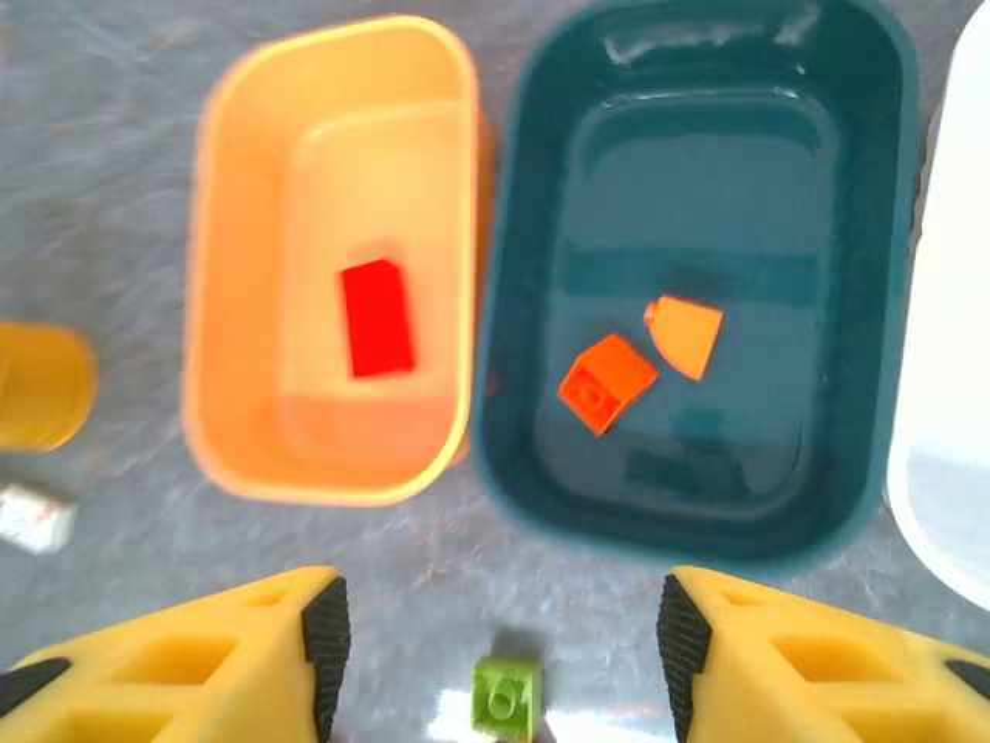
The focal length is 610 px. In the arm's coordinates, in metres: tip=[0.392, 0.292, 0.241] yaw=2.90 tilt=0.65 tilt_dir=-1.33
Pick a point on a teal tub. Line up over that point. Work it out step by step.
Teal tub: pixel (709, 150)
Where the gripper would land: (652, 483)
Offset right in the image ~ 0.034 m
Offset up in the image ~ 0.170 m
Image right, in the arm's axes = (cos(yaw), sin(yaw)) = (cos(2.90), sin(2.90)) = (-0.971, 0.239)
Image up, in the arm's axes = (-sin(yaw), cos(yaw)) = (-0.239, -0.971)
Move = offset right * image right + offset up * image up = 0.034 * (-0.971, 0.239) + 0.170 * (-0.239, -0.971) = (-0.074, -0.157) m
New position = tip + move = (0.392, 0.292) + (-0.074, -0.157) = (0.318, 0.135) m
Length of the move = sqrt((-0.074)**2 + (-0.157)**2) = 0.174 m
Lined up before the move (within 0.02 m)? 0.174 >= 0.02, so no
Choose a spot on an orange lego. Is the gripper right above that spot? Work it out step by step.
Orange lego: pixel (610, 375)
Where the gripper would land: (652, 483)
Offset right in the image ~ -0.016 m
Offset up in the image ~ 0.053 m
Image right, in the arm's axes = (cos(yaw), sin(yaw)) = (cos(2.90), sin(2.90)) = (-0.971, 0.239)
Image up, in the arm's axes = (-sin(yaw), cos(yaw)) = (-0.239, -0.971)
Move = offset right * image right + offset up * image up = -0.016 * (-0.971, 0.239) + 0.053 * (-0.239, -0.971) = (0.003, -0.055) m
New position = tip + move = (0.392, 0.292) + (0.003, -0.055) = (0.395, 0.237) m
Length of the move = sqrt(0.003**2 + (-0.055)**2) = 0.055 m
Lined up (within 0.02 m)? 0.055 >= 0.02, so no
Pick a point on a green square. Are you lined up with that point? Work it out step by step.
Green square: pixel (506, 711)
Where the gripper would land: (652, 483)
Offset right in the image ~ -0.072 m
Offset up in the image ~ -0.113 m
Image right, in the arm's axes = (cos(yaw), sin(yaw)) = (cos(2.90), sin(2.90)) = (-0.971, 0.239)
Image up, in the arm's axes = (-sin(yaw), cos(yaw)) = (-0.239, -0.971)
Move = offset right * image right + offset up * image up = -0.072 * (-0.971, 0.239) + (-0.113) * (-0.239, -0.971) = (0.097, 0.093) m
New position = tip + move = (0.392, 0.292) + (0.097, 0.093) = (0.489, 0.385) m
Length of the move = sqrt(0.097**2 + 0.093**2) = 0.134 m
Lined up (within 0.02 m)? 0.134 >= 0.02, so no
